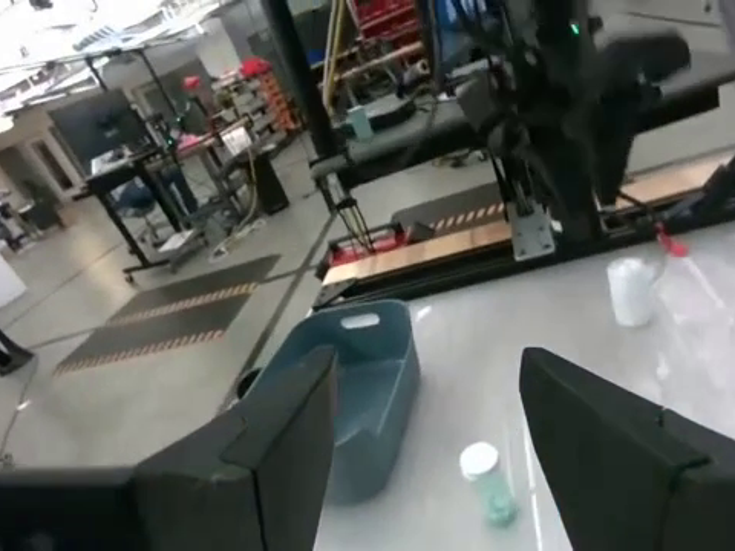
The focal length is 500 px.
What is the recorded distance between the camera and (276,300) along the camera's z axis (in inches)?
116.37

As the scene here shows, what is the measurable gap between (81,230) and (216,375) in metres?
3.803

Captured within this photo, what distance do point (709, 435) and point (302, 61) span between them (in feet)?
3.102

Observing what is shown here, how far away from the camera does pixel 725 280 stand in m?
0.464

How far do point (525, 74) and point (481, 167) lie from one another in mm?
3148

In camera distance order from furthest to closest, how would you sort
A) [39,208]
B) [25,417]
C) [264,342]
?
[39,208] > [25,417] > [264,342]

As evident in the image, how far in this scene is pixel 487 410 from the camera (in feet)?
1.461

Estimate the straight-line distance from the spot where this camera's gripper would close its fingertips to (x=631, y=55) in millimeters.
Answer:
275

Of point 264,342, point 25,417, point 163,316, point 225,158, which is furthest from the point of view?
point 225,158

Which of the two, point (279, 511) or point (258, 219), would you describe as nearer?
point (279, 511)

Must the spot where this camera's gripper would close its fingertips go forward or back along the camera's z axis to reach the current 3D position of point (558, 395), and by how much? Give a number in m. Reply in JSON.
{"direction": "back", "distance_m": 0.024}

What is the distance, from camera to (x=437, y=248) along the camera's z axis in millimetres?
770

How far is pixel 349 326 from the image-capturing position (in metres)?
0.557

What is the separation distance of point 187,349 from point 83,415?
2.011 feet

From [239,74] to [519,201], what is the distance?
4.729m

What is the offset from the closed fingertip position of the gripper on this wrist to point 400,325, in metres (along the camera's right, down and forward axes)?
(0.021, 0.033, 0.421)

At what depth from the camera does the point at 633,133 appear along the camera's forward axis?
336mm

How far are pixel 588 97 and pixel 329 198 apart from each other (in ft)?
2.471

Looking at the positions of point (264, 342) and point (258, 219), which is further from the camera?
point (258, 219)

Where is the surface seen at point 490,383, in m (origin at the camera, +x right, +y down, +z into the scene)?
(0.119, 0.104, 0.473)

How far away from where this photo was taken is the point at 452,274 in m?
0.662

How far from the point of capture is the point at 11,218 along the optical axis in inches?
196.52

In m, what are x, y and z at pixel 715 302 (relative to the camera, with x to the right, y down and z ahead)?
(0.325, 0.025, 0.446)

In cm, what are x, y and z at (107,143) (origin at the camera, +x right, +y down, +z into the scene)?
(-193.0, -98.8, 376.3)

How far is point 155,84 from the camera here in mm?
4658

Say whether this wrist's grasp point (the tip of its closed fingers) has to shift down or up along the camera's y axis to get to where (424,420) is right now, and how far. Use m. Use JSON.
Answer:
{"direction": "down", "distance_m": 0.117}

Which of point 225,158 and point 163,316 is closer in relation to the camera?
point 163,316
